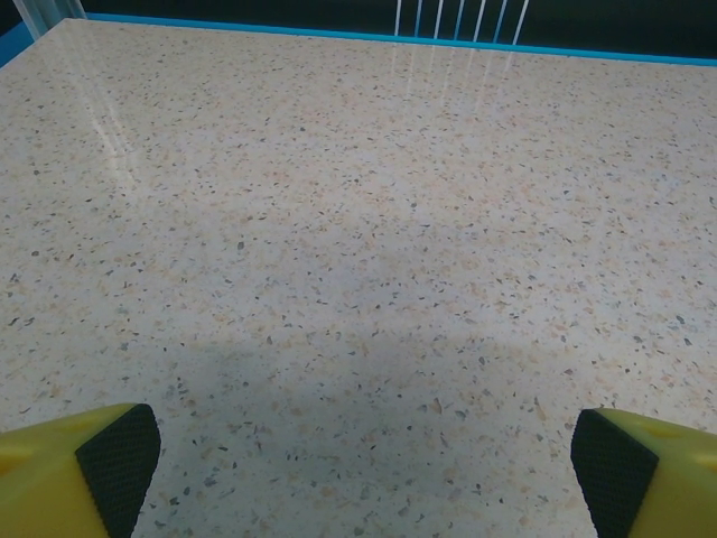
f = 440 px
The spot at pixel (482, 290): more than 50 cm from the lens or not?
no
